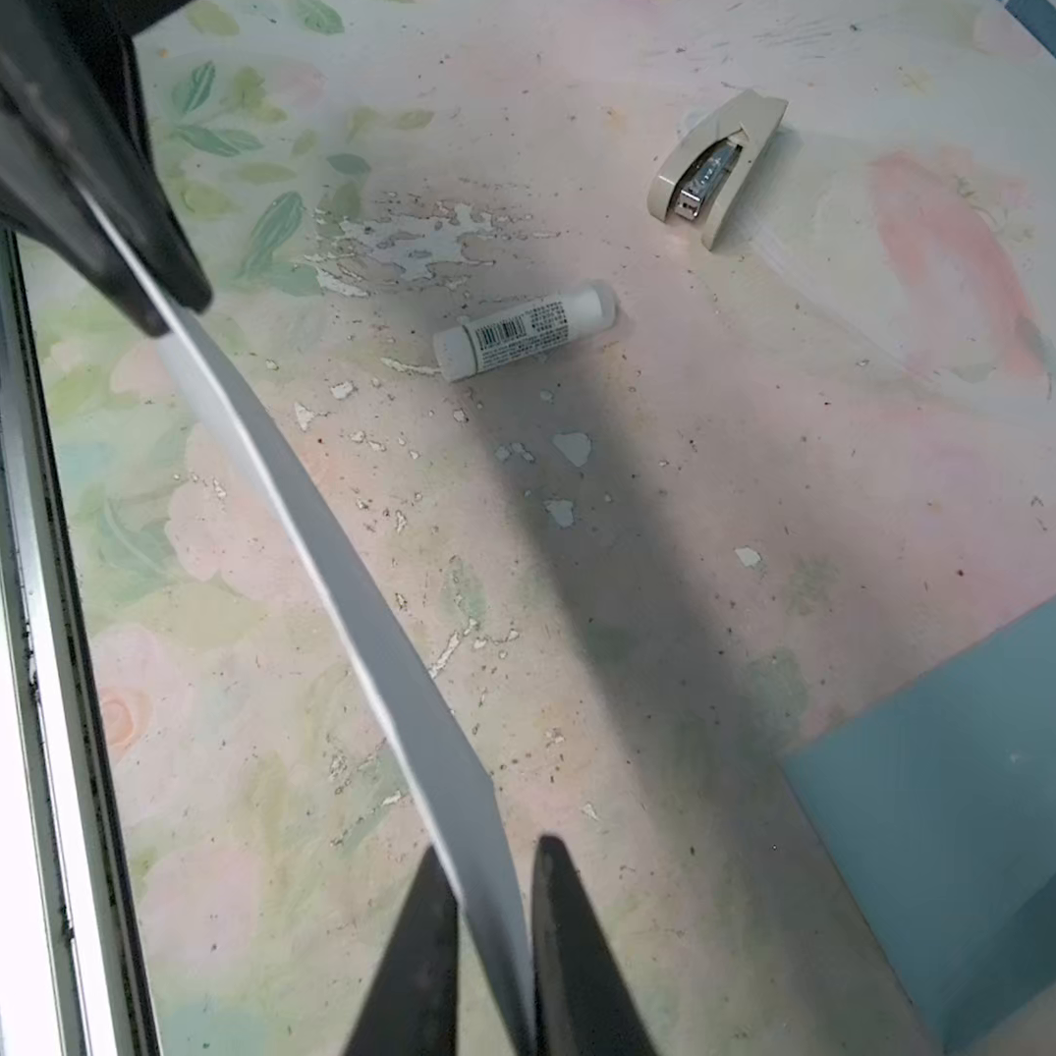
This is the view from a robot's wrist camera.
Prompt: If the photo were rotated a quarter turn clockwise, would the cream stapler end up nearer the bottom or top?
Response: bottom

Prompt: Dragging the cream stapler to the left in the image: toward the centre or away from the centre?
Response: toward the centre

